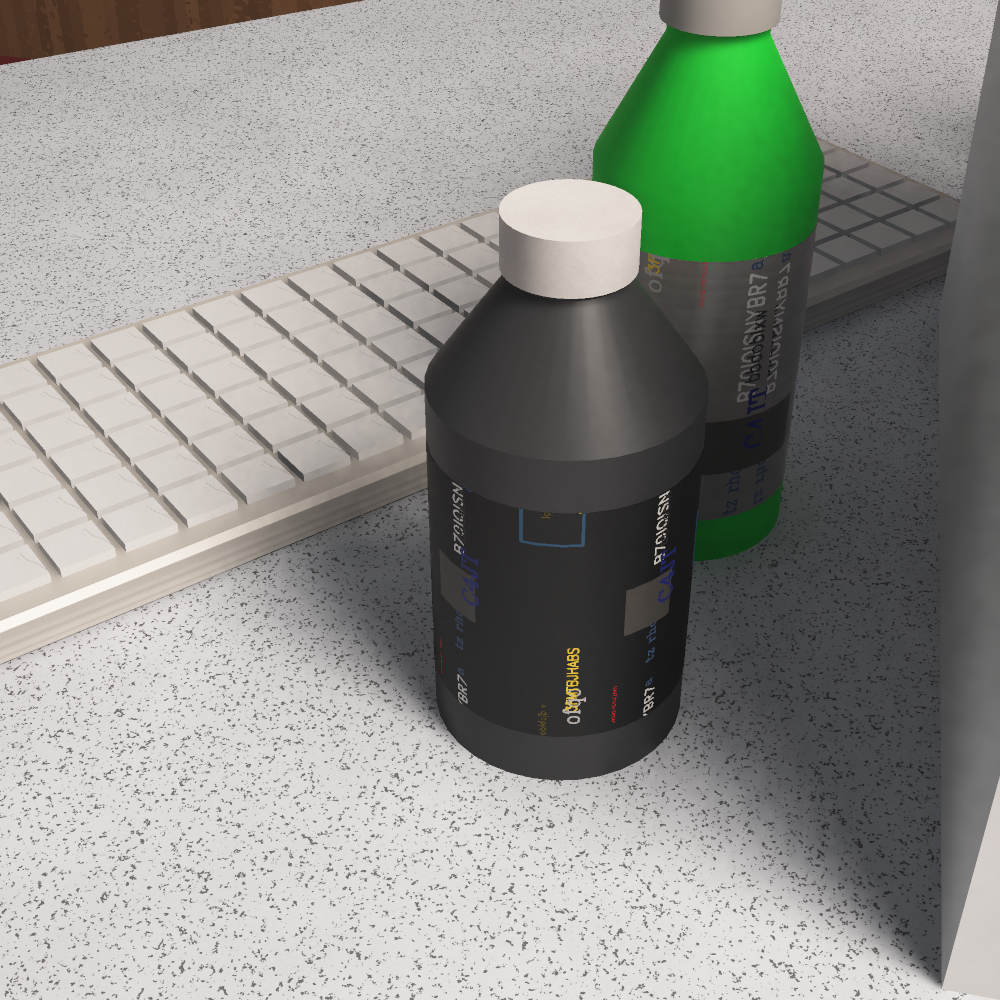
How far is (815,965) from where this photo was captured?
329 mm

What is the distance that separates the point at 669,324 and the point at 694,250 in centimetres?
5.5

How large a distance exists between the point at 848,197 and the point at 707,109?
0.246 meters

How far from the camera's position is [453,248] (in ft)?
1.860

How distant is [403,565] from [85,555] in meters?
0.089

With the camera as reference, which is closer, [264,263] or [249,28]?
[264,263]

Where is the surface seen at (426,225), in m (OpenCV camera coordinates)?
(-0.030, -0.112, 0.620)

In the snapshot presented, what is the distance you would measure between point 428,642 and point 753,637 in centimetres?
8.9

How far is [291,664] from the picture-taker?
0.407 meters

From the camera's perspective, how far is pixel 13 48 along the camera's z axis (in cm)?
341.0

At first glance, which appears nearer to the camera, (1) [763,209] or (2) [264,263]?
(1) [763,209]

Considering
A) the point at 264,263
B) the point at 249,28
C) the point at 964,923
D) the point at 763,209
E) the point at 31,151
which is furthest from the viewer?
the point at 249,28

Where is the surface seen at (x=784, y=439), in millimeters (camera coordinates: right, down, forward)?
(82, -17, 435)

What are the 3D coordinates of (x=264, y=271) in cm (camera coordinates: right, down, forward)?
(-9.1, -8.9, 58.8)

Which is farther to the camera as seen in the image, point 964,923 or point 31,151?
point 31,151

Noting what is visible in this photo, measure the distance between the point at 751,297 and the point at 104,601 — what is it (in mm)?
192

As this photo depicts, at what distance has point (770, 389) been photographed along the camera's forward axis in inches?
16.33

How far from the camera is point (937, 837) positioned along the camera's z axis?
1.173 ft

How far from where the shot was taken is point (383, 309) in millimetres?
529

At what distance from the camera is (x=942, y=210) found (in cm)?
59.1

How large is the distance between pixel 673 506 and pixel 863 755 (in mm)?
92

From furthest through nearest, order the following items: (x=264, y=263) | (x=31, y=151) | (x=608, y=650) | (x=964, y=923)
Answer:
(x=31, y=151), (x=264, y=263), (x=608, y=650), (x=964, y=923)

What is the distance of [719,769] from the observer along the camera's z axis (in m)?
0.375
